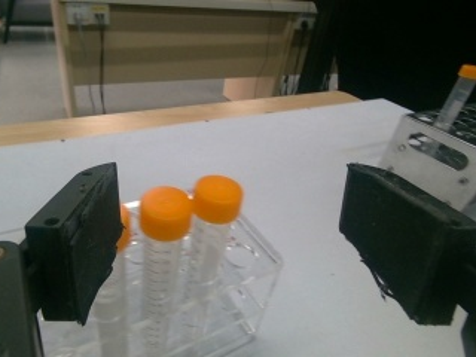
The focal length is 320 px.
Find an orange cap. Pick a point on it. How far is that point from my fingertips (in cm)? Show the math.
Where the fingertips would meet: at (224, 199), depth ≈ 11.4 cm
Orange cap: at (165, 203), depth ≈ 12.3 cm
Ahead = object depth − fingertip depth = 12.3 − 11.4 = 0.9 cm
Right of the fingertips ≈ -2.2 cm
Down from the fingertips ≈ 0.2 cm
Distance = √(ahead² + right² + down²) = √(0.9² + (-2.2)² + 0.2²) = 2.4 cm
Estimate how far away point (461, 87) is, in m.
0.362
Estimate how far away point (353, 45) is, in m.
1.385
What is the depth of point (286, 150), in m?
0.425
